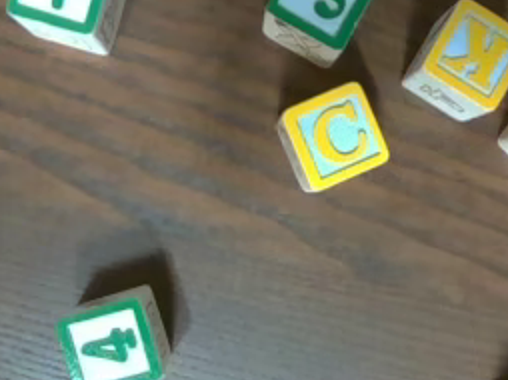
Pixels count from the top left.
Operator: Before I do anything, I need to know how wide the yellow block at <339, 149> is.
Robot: about 3.1cm
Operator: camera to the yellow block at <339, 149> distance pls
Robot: about 22.2cm
